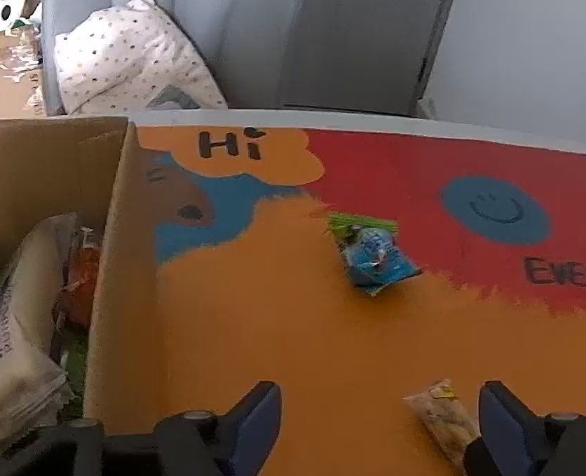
Need the camera-distance difference: the blue-and-green snack bag at (374, 254) minus the open cardboard box at (108, 247).

131 mm.

If I'm looking through this camera, how far away is the surface at (433, 20)?

1829 mm.

Is the surface at (151, 10) less than 420 mm from the camera?

No.

If you measured from the camera, would the orange tabletop at (353, 359) or the surface at (580, 191) be closer?

The orange tabletop at (353, 359).

